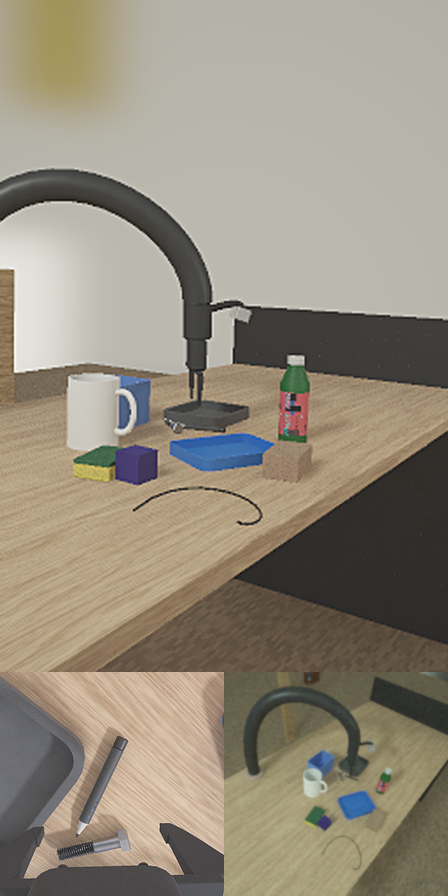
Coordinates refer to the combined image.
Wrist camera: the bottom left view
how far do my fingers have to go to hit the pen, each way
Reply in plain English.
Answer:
0.1 centimetres right, 2.0 centimetres up and 4.4 centimetres forward, relative to the hand.
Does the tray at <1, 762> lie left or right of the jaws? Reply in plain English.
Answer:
That's left.
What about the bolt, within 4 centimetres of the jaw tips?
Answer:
Nope
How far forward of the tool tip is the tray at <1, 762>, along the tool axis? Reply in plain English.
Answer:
Approx. 5.1 centimetres.
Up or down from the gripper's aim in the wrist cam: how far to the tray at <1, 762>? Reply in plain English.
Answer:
3.5 centimetres up relative to the gripper axis.
